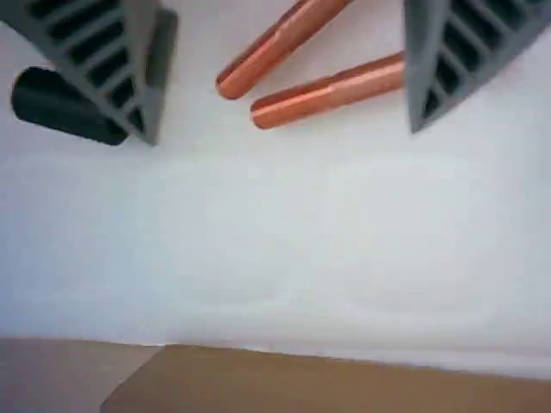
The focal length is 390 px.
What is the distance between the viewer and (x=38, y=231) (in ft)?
0.594

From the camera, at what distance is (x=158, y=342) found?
0.266 metres

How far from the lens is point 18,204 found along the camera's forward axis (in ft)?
0.592

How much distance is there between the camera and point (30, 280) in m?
0.181

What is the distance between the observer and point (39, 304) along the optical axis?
18.1cm

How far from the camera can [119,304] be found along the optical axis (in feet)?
0.611

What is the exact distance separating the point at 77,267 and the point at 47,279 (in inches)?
0.57

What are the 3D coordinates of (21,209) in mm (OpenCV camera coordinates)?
(-112, 4, 181)

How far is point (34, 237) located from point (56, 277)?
0.021m

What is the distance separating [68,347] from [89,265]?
39 mm

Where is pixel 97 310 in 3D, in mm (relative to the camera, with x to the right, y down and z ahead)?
(-80, 51, 186)

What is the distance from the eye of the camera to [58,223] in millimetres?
182

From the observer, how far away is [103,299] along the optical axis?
0.609 ft

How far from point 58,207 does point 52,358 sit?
0.068m
